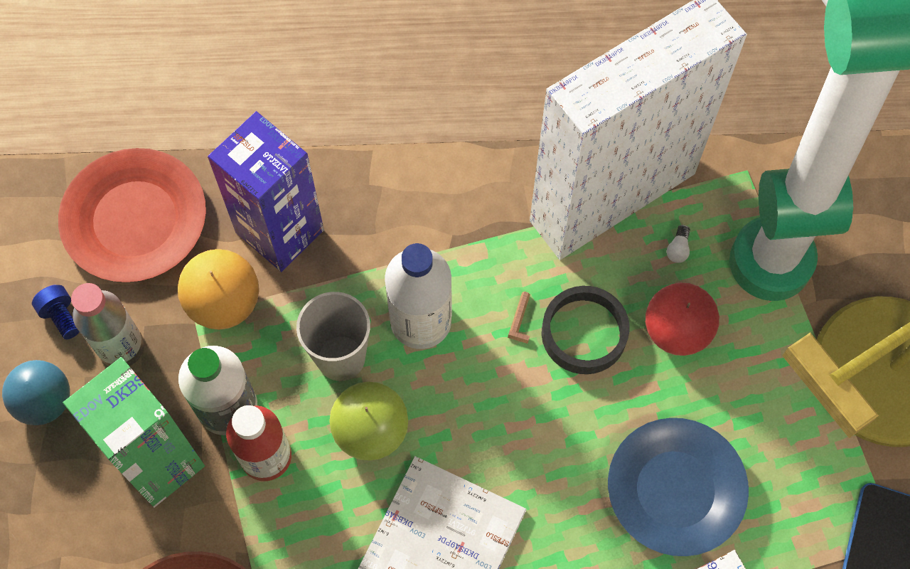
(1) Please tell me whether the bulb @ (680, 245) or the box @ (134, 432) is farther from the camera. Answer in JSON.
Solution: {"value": "bulb"}
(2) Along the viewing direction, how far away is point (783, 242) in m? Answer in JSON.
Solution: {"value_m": 1.36}
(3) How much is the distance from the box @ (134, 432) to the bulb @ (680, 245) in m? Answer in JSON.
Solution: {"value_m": 0.61}
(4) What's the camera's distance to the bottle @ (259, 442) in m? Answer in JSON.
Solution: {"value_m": 1.29}
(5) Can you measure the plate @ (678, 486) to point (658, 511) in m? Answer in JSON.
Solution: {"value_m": 0.03}
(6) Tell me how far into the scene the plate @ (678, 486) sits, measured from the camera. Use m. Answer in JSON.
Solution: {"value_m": 1.38}
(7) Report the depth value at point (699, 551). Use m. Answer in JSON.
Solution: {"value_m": 1.34}
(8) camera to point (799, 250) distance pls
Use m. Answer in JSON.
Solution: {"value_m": 1.38}
